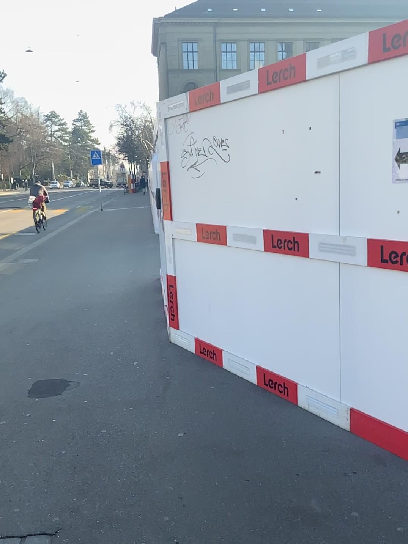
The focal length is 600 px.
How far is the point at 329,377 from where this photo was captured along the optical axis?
359 cm

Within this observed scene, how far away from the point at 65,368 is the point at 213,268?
4.64 feet

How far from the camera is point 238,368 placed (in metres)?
4.58

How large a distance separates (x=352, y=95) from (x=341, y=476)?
193cm

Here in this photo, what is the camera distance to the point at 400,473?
2872 millimetres

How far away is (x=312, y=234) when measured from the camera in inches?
141

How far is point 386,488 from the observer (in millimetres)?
2754

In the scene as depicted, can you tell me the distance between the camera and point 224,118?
14.3 ft

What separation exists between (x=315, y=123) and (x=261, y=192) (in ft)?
2.33

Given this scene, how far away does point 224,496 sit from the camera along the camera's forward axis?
9.16ft

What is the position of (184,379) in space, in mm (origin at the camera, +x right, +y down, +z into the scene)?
(-145, 810, 4506)

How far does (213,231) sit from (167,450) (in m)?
1.92

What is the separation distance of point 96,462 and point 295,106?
7.59 ft

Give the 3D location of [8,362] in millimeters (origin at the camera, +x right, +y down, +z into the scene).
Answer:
(-1599, 744, 4977)

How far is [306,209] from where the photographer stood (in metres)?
3.59

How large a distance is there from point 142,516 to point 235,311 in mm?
2107

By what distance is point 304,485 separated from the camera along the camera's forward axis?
112 inches

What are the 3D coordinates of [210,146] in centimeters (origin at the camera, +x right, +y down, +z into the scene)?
(5, -95, 464)
